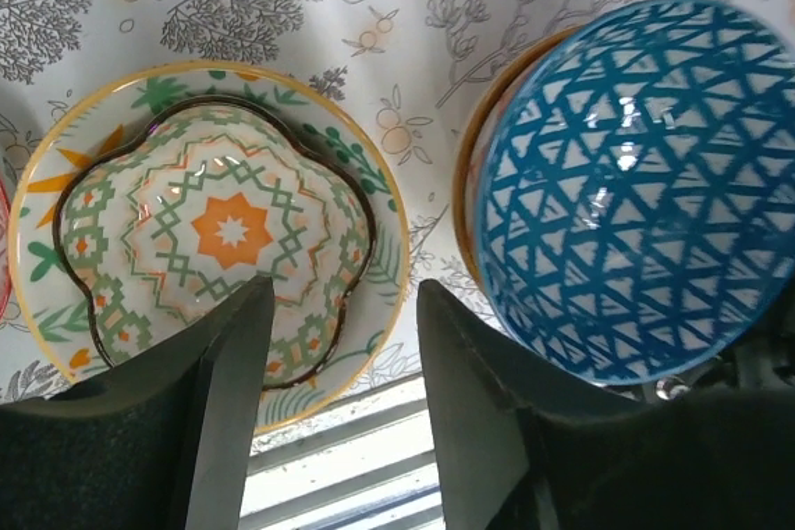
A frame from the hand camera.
To bring the tool in line with the navy-and-white patterned ceramic bowl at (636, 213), nudge it right.
